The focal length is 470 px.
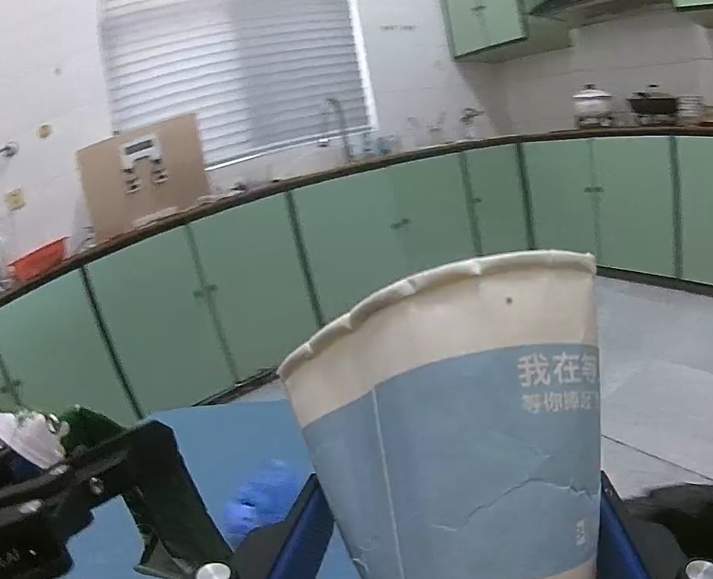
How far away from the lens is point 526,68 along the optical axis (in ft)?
9.538

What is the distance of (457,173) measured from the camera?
2.354 metres

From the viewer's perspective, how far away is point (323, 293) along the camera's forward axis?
208.5 cm

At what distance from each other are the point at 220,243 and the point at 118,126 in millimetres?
934

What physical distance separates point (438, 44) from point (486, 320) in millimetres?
3250

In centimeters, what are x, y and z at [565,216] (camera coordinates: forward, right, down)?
(241.2, 113.0, -42.9)

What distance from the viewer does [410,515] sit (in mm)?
80

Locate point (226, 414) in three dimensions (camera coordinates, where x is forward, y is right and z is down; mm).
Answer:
(667, -199, 177)

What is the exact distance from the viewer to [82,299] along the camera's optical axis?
1583mm

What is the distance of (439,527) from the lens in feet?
0.249

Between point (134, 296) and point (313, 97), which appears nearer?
point (134, 296)

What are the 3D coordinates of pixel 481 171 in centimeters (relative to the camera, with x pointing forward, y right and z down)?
(243.3, 64.7, -64.9)

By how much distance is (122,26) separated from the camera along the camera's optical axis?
1934mm

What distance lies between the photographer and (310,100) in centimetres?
250.5

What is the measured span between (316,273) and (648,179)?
160.2 cm

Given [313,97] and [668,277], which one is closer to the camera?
[668,277]

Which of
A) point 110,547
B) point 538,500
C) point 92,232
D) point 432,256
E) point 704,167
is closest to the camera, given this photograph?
point 538,500

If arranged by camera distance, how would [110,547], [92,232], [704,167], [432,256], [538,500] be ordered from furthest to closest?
[432,256]
[92,232]
[704,167]
[110,547]
[538,500]

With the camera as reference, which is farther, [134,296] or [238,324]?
[238,324]

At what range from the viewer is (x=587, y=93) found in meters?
2.256

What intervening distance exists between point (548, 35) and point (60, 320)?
2.893 m

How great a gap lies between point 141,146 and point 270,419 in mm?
1663

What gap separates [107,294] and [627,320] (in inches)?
82.19
